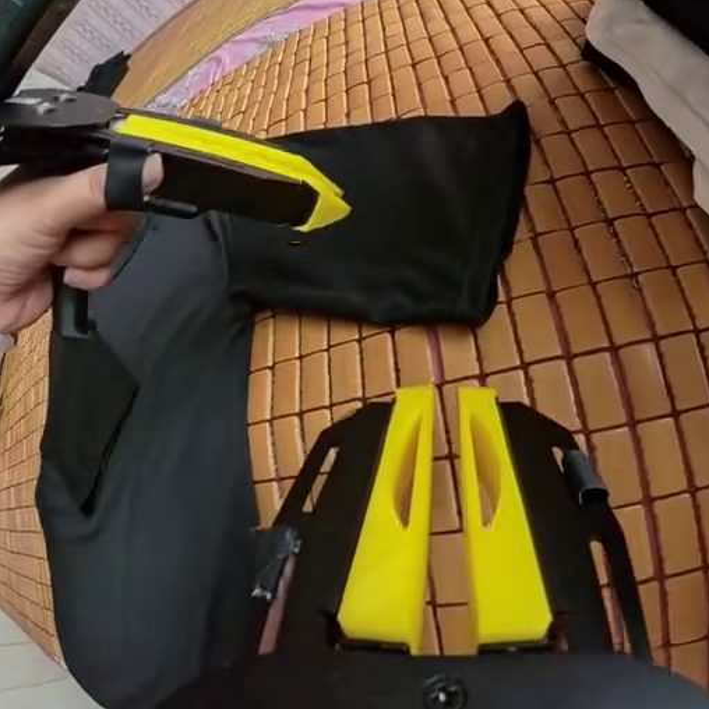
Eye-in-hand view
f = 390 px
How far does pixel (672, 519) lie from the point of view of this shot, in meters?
0.14 m
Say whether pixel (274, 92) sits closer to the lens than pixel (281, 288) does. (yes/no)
no
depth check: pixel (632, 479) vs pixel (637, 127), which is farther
pixel (637, 127)
